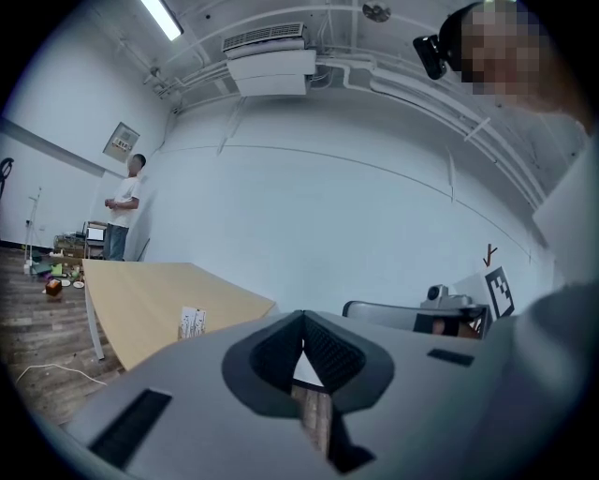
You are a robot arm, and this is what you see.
**In this picture, how far from the camera is pixel (x=369, y=147), in meters?**
1.25 metres.

**Tell me the distance from the viewpoint to pixel (x=271, y=188). Report lengths in meters.**
1.28 metres.

**How far is pixel (x=332, y=153) from where the picture was taken, in meters?**
1.26 metres.

